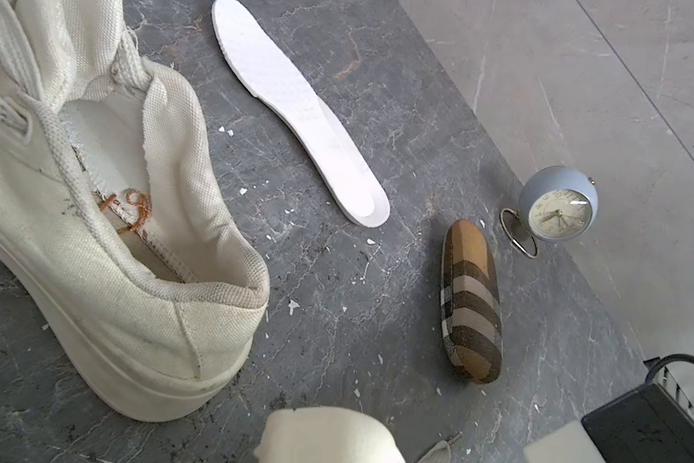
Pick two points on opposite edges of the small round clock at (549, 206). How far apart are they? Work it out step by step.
Real size ~ 8.8 cm
Edge pixels: (533, 175), (566, 240)
Size in pixels = sqrt((566 - 533)**2 + (240 - 175)**2) = 73 px
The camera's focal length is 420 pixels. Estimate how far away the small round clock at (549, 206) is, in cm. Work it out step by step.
Distance = focal length * real size / size in pixels = 420 * 8.8 / 73 = 50.6 cm
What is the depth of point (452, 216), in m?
0.487
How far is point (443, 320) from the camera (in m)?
0.372
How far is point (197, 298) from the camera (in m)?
0.173
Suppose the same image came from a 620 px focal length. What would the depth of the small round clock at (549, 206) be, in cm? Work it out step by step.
Distance = focal length * real size / size in pixels = 620 * 8.8 / 73 = 74.7 cm
